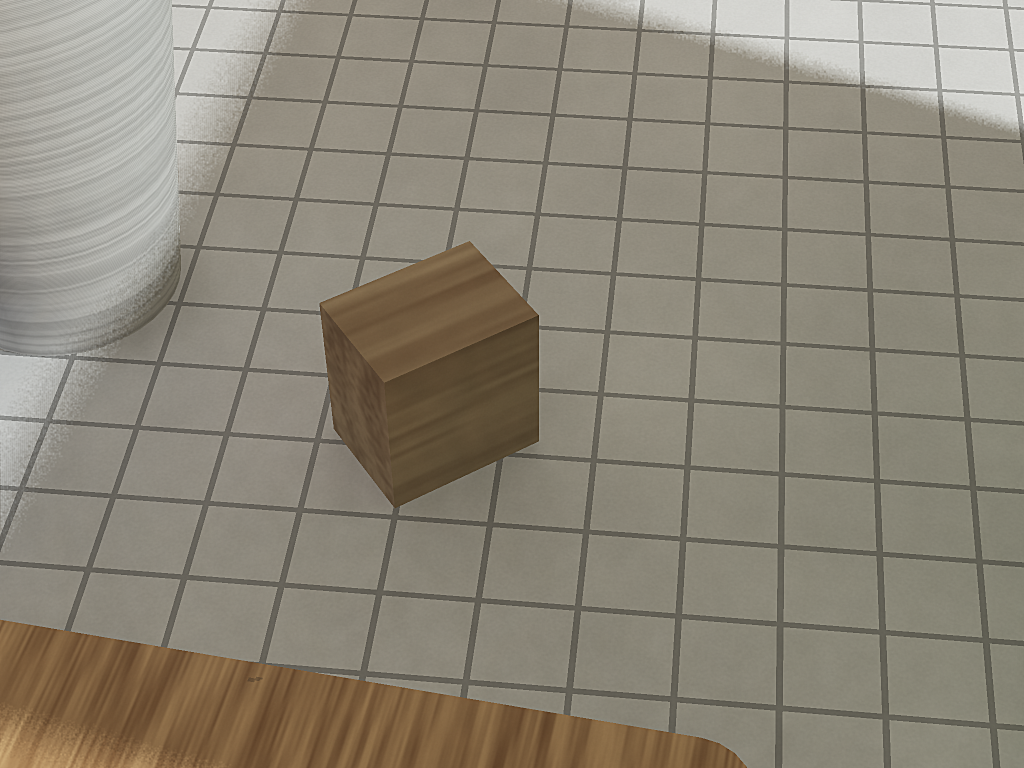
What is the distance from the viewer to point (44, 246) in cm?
38.1

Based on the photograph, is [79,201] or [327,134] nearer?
[79,201]

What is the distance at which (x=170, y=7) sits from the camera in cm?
37.6

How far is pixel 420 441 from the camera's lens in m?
0.367

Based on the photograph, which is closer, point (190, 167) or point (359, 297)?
point (359, 297)

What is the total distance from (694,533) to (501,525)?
3.8 cm

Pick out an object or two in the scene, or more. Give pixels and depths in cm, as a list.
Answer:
- block (432, 372): 35.6 cm

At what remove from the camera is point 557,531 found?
0.371 meters

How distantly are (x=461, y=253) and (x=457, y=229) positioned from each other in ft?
0.199

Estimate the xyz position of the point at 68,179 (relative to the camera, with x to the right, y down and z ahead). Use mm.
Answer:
(-87, -40, 370)

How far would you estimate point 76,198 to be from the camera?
375 millimetres

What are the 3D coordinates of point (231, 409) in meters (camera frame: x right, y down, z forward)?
(-0.059, 0.005, 0.396)

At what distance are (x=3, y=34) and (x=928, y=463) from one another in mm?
198

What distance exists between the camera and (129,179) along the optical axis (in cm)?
38.1

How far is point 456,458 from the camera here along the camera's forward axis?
377 millimetres

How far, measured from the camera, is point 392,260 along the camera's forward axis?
0.428 m

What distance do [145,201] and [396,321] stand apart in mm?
66
